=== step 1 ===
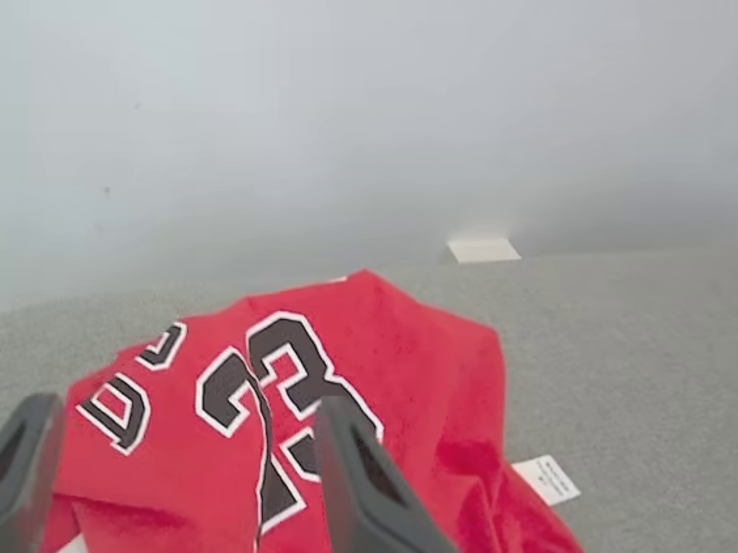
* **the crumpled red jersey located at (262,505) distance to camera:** 22.6 centimetres
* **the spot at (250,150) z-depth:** 61.9 centimetres
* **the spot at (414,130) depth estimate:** 67.5 centimetres
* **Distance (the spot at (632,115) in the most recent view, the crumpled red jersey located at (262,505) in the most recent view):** 67.0 centimetres
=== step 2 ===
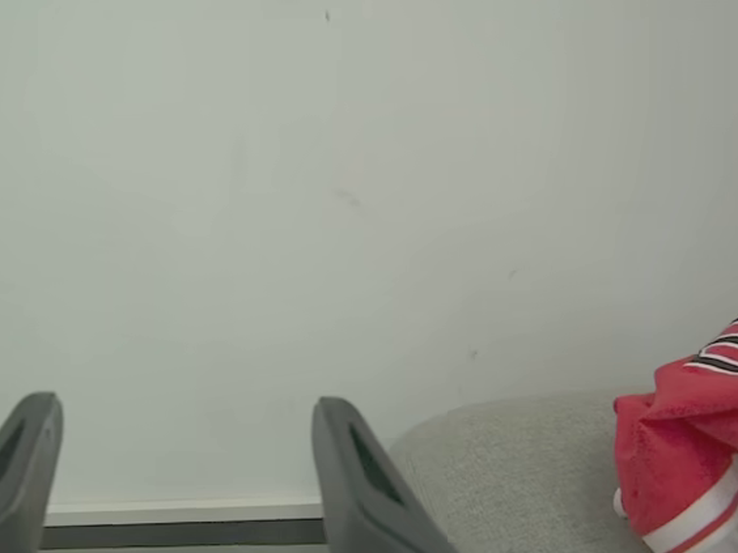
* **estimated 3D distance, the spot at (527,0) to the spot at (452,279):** 24.8 centimetres
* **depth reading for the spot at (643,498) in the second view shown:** 29.8 centimetres
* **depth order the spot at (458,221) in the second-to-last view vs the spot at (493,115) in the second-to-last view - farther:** The spot at (458,221) in the second-to-last view
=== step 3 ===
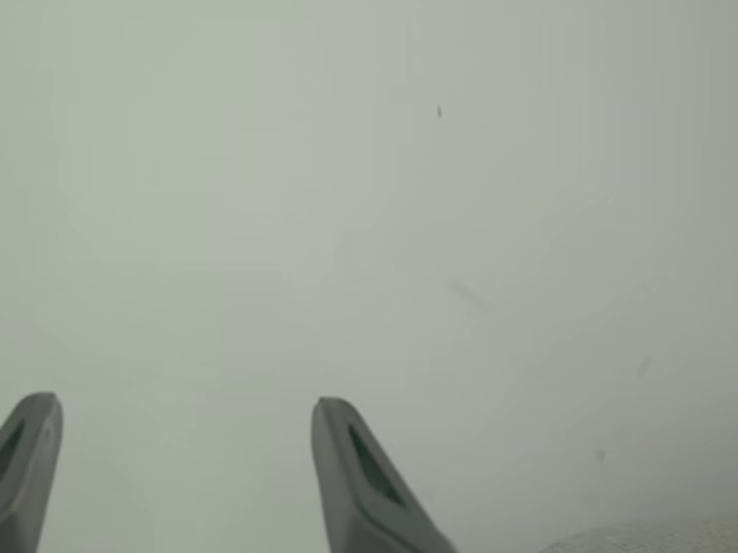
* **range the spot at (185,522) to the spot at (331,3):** 52.5 centimetres
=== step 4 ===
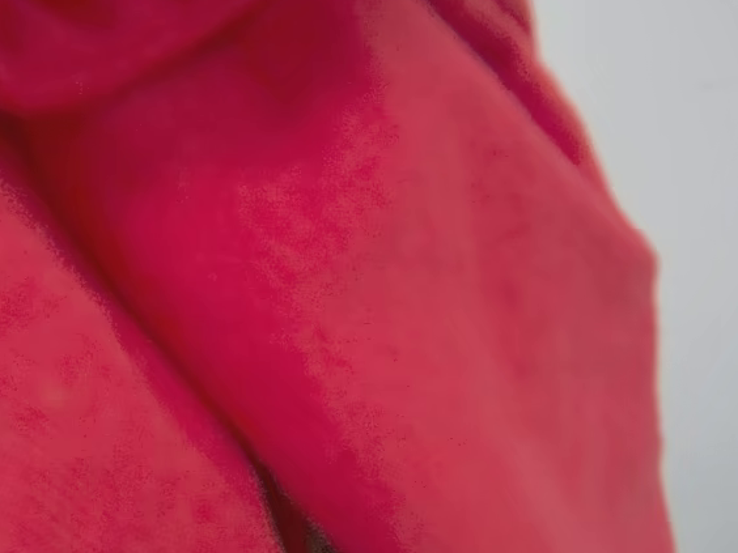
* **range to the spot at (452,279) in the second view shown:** 66.6 centimetres
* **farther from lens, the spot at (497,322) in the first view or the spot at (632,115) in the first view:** The spot at (632,115) in the first view
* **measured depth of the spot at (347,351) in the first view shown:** 28.1 centimetres
